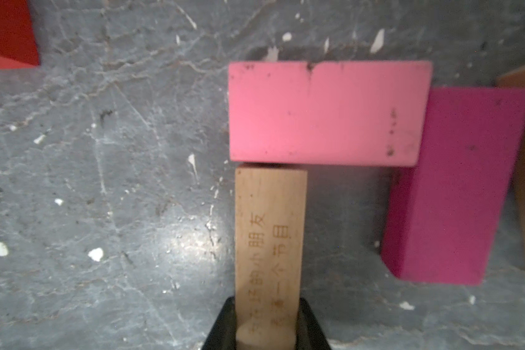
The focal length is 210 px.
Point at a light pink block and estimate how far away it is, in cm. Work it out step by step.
Location: (328, 112)
Edges: (229, 113), (424, 113)
Span in the image = 424 − 229 = 195 px
True span ≈ 6.0 cm
Distance = focal length × true span ÷ span in the image = 210 × 6.0 ÷ 195 = 6.5 cm
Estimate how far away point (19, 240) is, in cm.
10.0
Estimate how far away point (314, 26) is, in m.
0.073
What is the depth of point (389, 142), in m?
0.065
